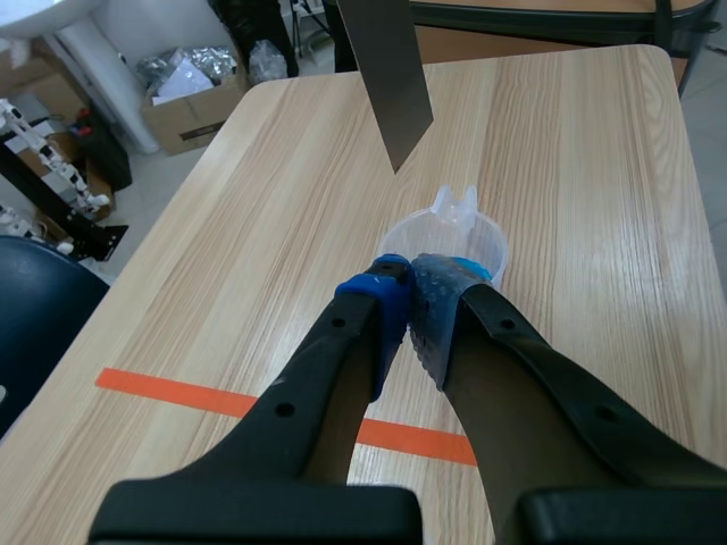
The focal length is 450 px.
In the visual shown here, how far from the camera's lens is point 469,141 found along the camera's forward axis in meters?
0.53

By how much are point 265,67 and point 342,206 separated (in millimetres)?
2014

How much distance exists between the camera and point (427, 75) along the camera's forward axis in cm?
64.0

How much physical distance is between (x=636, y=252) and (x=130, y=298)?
0.51 metres

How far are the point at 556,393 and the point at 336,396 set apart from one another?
1.38 inches

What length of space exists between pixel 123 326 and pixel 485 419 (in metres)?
0.48

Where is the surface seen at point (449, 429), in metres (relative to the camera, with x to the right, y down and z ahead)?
(0.060, 0.110, 0.327)

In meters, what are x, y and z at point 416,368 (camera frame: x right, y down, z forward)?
(0.040, 0.072, 0.365)

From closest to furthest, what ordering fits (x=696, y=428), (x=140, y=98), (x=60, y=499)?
(x=696, y=428) → (x=60, y=499) → (x=140, y=98)

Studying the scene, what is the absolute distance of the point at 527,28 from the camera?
2.211 ft

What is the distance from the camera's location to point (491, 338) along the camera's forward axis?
0.09 meters

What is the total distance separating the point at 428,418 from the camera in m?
0.34

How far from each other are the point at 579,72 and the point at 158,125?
6.652 ft

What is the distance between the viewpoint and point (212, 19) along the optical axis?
2.21 meters

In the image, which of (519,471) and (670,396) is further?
(670,396)

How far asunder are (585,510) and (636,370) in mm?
333

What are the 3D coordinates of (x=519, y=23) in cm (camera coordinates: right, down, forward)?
(23.3, -39.4, 67.6)

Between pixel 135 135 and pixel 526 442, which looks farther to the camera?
pixel 135 135

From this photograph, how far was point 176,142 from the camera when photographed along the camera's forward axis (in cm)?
215.9

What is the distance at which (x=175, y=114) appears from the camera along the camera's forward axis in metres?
2.06

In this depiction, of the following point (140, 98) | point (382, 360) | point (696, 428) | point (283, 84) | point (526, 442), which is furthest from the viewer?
point (140, 98)

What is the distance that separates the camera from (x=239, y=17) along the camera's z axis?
2135 millimetres

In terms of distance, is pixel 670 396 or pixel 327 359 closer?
pixel 327 359
